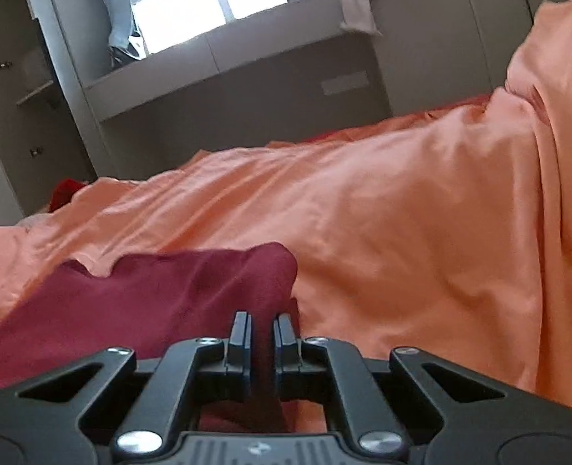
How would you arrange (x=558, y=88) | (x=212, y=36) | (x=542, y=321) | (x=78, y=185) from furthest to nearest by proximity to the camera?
(x=212, y=36) → (x=78, y=185) → (x=558, y=88) → (x=542, y=321)

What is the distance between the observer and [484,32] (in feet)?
4.752

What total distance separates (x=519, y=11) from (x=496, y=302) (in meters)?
1.751

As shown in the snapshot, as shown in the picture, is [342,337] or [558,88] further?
[558,88]

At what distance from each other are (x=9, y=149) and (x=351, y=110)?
1.911 meters

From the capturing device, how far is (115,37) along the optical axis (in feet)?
6.101

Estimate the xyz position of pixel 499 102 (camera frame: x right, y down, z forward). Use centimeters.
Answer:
(28.9, -17.2, 48.1)

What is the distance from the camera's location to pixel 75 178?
2318 mm

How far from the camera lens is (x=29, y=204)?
1.950 m

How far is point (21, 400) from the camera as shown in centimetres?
5.9

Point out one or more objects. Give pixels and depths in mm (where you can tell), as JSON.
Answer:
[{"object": "window bench", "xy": [260, 39]}, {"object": "open wardrobe", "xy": [1, 60], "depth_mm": 1789}, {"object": "red garment", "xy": [145, 299], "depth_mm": 221}]

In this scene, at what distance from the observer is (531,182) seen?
28.2cm

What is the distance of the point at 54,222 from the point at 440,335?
86.4cm

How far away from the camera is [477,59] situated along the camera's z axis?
150.3cm

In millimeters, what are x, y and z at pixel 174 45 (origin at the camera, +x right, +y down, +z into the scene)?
(-498, -852, 1685)

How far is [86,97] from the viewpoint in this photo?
175.3cm

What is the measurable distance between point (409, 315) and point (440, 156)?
0.165m

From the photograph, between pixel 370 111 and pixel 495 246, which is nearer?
pixel 495 246
